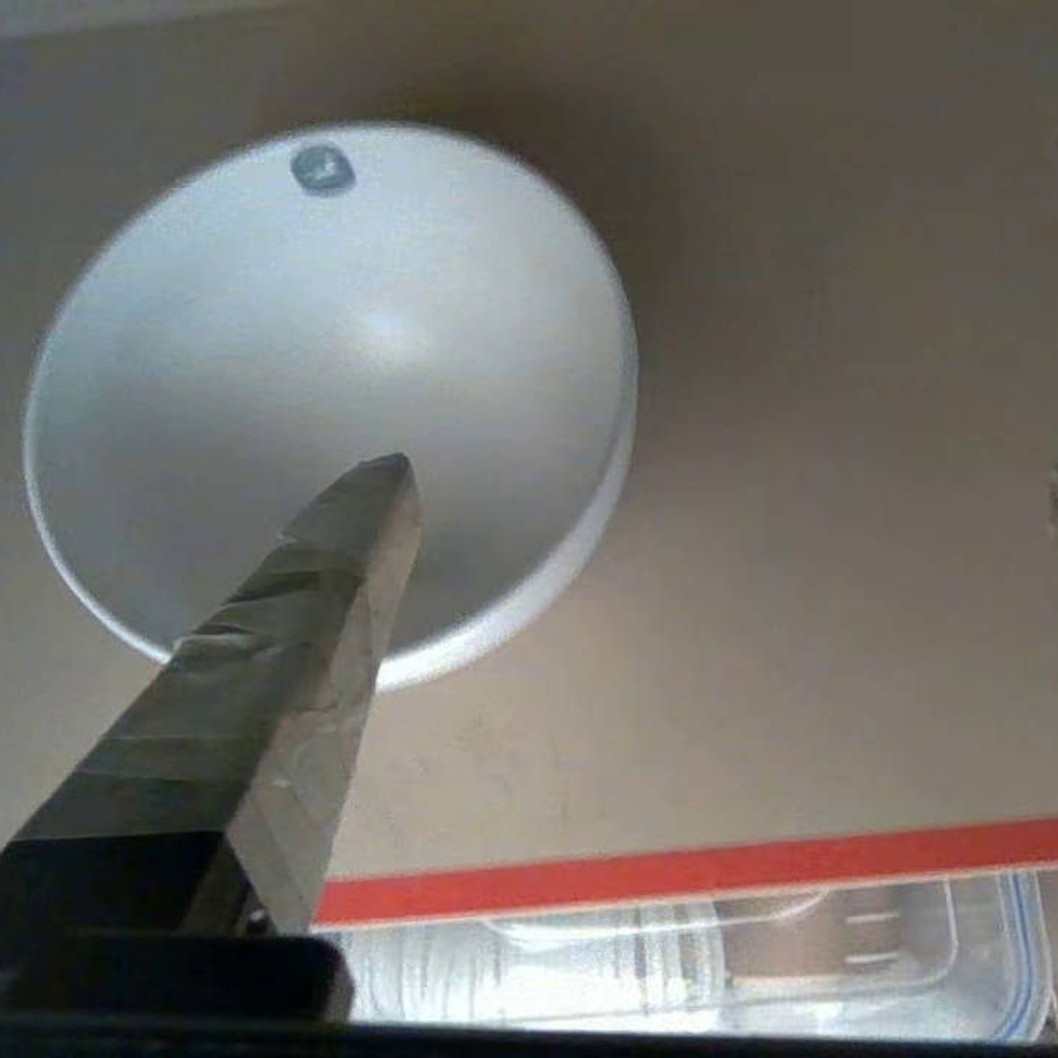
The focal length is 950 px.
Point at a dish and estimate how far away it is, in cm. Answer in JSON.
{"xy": [310, 338], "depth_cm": 21.7}
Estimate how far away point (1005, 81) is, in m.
0.26
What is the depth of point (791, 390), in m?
0.23
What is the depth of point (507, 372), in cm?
21.7
